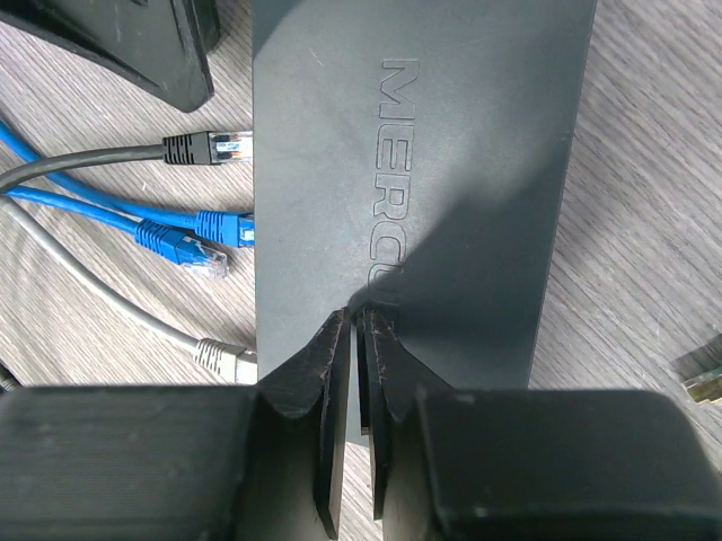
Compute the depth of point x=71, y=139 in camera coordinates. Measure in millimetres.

209mm.

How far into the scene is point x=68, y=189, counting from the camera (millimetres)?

Close to 215mm.

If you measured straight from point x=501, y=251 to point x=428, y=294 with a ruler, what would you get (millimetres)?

It comes to 26mm.

